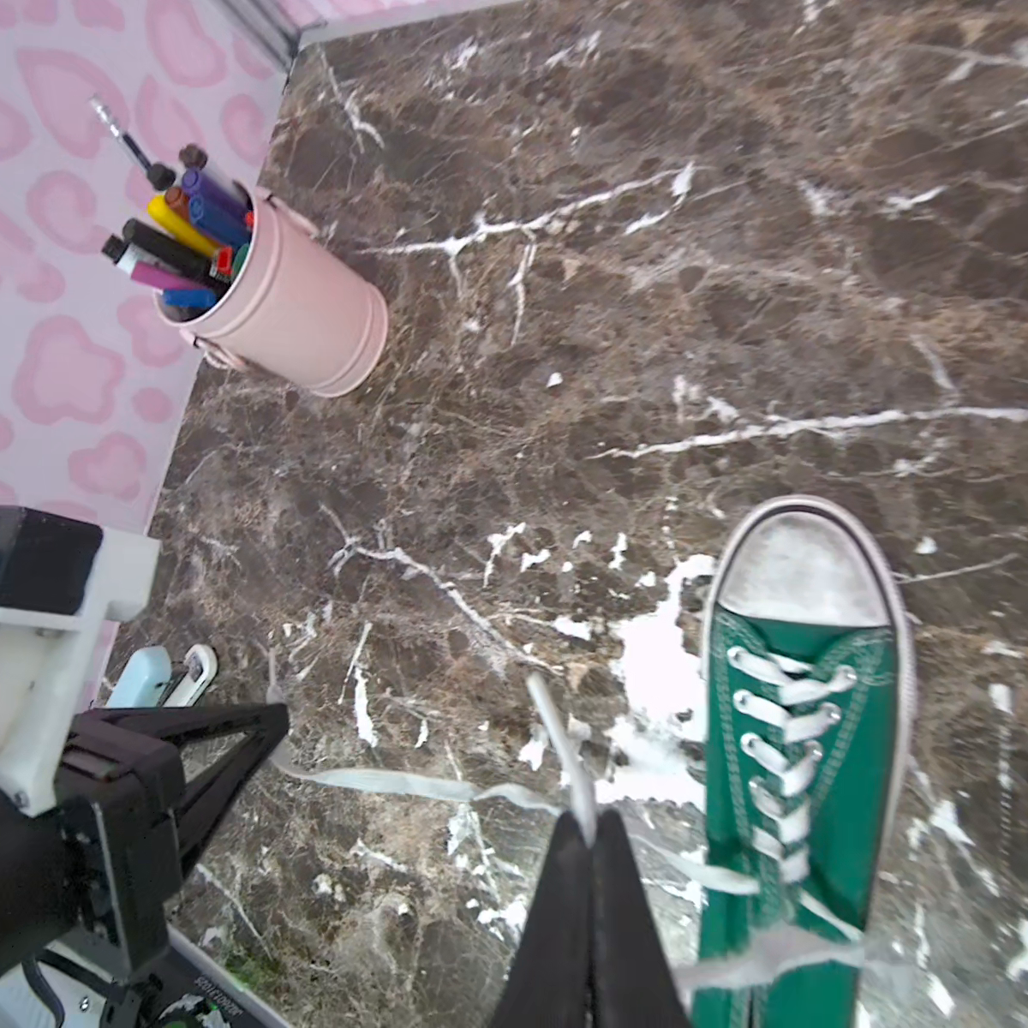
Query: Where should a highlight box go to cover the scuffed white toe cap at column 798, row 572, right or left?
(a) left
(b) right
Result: b
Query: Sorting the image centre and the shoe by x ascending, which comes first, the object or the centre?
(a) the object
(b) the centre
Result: b
